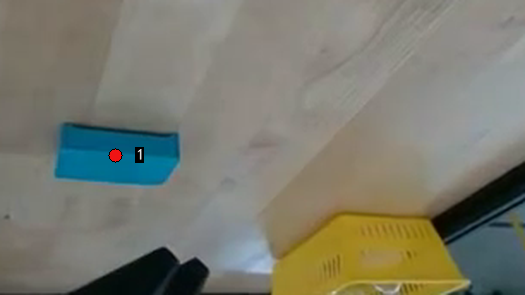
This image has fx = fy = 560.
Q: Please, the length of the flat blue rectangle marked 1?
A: 2.5 inches
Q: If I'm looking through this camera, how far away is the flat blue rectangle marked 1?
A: 11.4 inches
